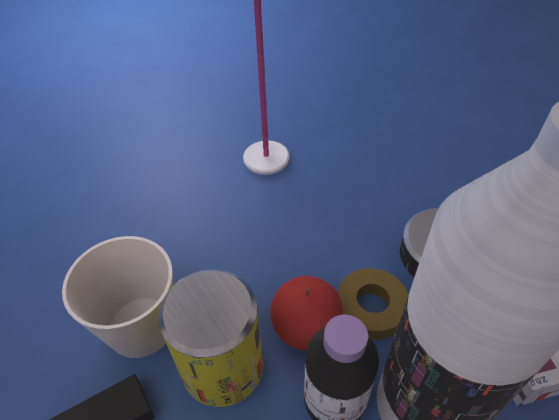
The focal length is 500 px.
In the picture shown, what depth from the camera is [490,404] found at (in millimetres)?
308

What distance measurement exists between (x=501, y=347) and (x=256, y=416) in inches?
9.64

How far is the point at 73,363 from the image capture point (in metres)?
0.461

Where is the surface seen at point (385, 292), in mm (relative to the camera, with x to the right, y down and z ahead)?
(104, 81, 485)

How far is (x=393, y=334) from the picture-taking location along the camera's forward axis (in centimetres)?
47.1

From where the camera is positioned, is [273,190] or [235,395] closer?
[235,395]

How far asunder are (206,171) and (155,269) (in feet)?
0.623

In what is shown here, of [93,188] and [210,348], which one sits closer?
[210,348]

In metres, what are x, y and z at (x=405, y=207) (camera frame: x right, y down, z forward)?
(0.146, -0.003, 0.574)

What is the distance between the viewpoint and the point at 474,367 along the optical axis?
0.273 metres

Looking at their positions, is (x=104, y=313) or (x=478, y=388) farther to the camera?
(x=104, y=313)

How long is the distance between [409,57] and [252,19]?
0.912ft

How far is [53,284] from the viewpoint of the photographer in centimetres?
51.7

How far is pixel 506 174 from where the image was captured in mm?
224

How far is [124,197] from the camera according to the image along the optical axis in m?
0.595

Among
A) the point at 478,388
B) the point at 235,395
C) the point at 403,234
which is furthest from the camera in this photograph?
the point at 403,234

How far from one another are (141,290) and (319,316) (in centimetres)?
18.3

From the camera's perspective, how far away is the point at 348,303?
474 mm

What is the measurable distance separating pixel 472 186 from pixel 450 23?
0.688m

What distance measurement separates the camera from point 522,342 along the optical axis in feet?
0.796

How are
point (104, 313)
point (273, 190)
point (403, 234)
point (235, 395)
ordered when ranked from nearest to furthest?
1. point (235, 395)
2. point (104, 313)
3. point (403, 234)
4. point (273, 190)

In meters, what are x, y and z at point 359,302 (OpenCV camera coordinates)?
(0.080, 0.092, 0.496)

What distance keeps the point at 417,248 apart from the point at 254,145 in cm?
25.2
